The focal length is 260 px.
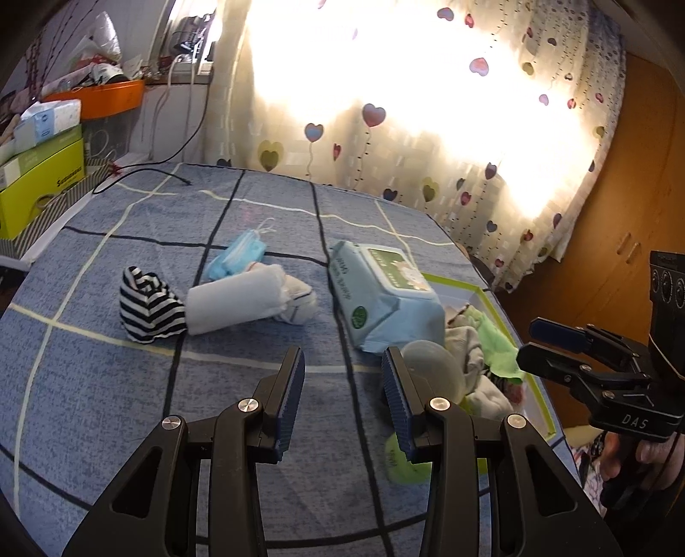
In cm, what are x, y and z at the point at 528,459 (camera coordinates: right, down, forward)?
(5.5, 5.0, 4.9)

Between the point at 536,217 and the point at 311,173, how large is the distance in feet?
2.786

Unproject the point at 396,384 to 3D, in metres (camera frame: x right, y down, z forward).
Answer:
(0.021, 0.035, 0.091)

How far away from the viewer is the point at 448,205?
0.748 meters

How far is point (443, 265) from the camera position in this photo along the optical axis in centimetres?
49.4

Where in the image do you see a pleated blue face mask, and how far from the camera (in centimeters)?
(240, 256), 26.7 centimeters

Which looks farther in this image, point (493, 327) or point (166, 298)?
point (493, 327)

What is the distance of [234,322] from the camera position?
0.224 meters

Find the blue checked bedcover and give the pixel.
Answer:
[107, 385]

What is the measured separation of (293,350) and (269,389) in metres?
0.028

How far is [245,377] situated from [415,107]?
2.349 ft

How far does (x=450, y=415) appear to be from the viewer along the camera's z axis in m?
0.070

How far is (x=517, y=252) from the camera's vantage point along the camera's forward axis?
2.925ft

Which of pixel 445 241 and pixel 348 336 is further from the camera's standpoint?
pixel 445 241

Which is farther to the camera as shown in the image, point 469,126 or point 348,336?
point 469,126

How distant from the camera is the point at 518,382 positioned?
0.237 metres

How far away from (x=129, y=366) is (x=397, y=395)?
221mm

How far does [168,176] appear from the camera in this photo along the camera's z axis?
41.6 centimetres

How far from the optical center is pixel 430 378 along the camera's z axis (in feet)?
0.677
